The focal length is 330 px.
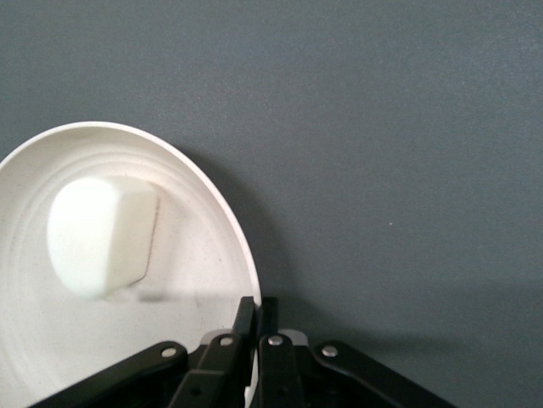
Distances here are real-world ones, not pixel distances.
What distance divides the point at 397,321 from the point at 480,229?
6.0 cm

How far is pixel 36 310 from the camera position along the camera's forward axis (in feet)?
0.672

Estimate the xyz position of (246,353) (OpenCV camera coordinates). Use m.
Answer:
(-0.011, 0.057, 0.127)

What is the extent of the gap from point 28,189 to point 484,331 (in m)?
0.255

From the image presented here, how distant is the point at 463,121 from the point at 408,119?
0.025 metres

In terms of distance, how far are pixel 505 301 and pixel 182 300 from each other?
0.163 metres

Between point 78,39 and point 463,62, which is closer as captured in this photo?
point 463,62

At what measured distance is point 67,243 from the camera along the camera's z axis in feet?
0.494

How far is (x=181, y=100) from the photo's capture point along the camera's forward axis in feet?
0.616

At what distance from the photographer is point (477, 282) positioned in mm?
154

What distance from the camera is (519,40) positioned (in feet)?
0.483

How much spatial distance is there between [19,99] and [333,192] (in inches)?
8.41

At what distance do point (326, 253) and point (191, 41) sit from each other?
140mm

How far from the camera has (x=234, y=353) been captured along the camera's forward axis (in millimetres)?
113

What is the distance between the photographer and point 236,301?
174 mm

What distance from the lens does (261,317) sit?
5.60 inches

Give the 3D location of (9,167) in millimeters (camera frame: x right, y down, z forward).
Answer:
(-145, -21, 179)

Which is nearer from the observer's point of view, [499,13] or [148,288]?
[499,13]

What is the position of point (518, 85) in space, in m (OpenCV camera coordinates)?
(0.111, -0.054, 0.148)

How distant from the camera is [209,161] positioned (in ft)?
0.606

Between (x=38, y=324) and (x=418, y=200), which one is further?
(x=38, y=324)
